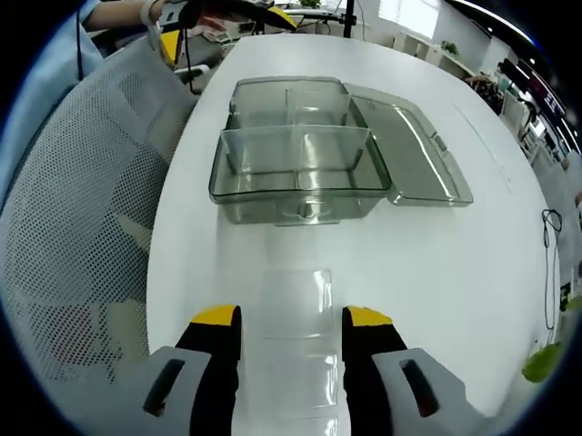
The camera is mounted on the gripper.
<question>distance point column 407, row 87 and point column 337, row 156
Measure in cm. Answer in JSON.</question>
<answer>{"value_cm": 33.3}</answer>
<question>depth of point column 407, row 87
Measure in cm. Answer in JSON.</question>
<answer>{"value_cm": 27.8}</answer>
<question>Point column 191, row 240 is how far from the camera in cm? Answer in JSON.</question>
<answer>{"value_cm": 14.3}</answer>
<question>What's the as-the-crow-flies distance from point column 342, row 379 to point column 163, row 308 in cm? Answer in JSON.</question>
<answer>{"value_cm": 14.8}</answer>
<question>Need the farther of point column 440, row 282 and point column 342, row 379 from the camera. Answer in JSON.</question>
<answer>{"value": "point column 440, row 282"}</answer>
